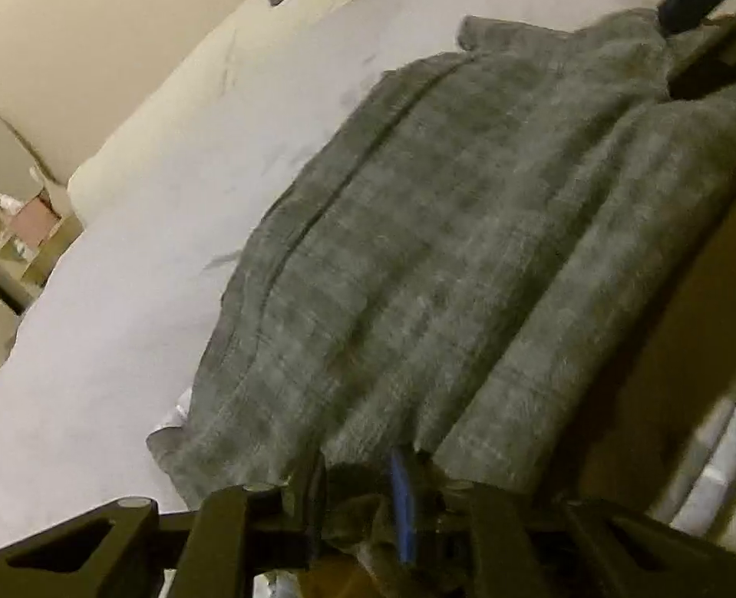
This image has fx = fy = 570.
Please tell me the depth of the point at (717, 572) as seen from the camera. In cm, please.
About 6.1 cm.

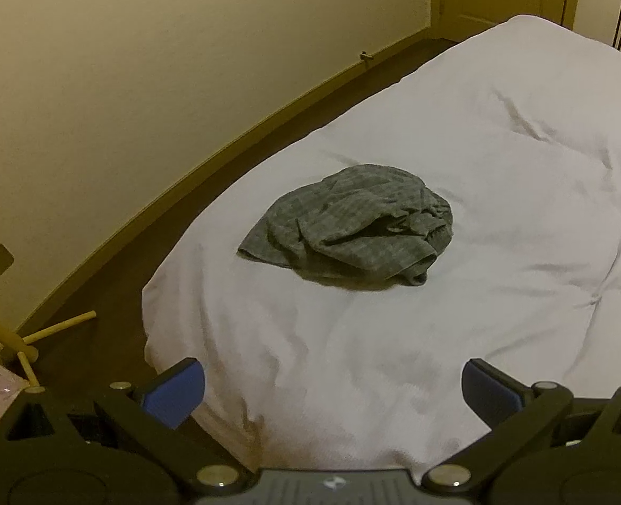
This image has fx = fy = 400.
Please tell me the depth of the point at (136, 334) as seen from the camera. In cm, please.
About 111.2 cm.

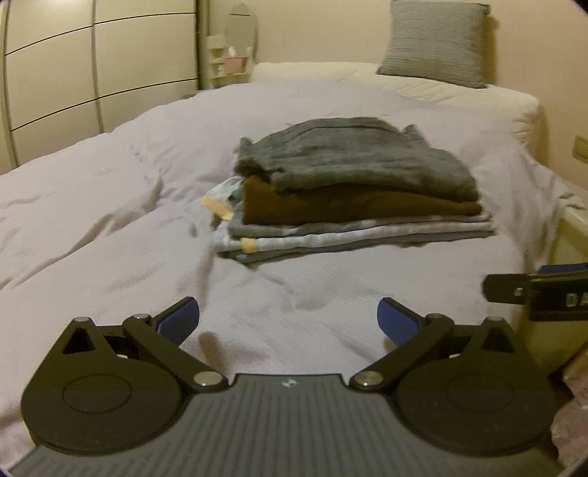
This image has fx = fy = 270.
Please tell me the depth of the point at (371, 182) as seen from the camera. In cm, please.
About 24.2 cm.

